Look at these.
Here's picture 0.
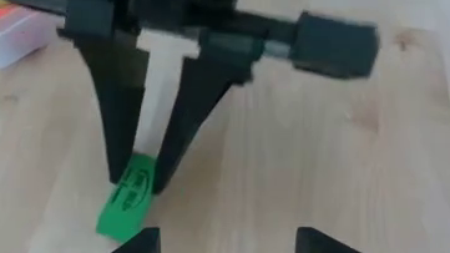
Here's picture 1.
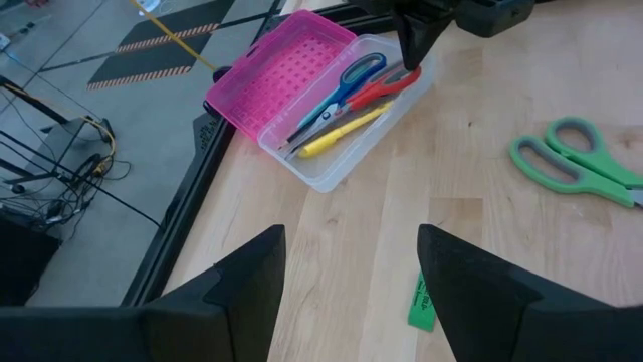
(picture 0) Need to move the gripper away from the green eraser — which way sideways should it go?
right
